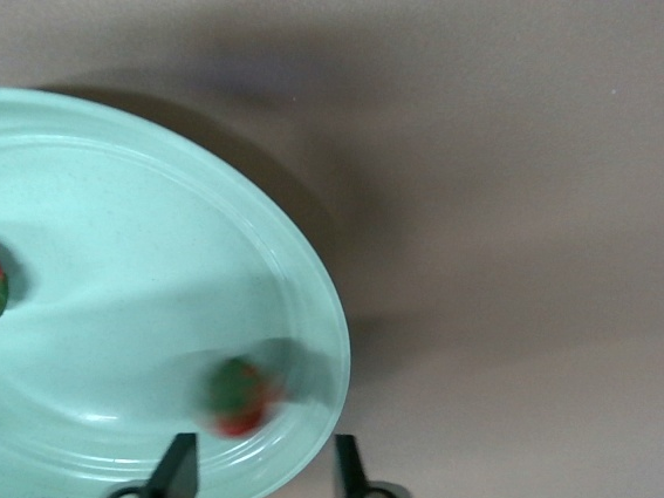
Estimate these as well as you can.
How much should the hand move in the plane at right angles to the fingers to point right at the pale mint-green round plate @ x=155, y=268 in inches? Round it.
2 inches to the left and 3 inches up should do it.
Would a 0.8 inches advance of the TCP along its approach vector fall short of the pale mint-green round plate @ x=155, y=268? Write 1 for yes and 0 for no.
0
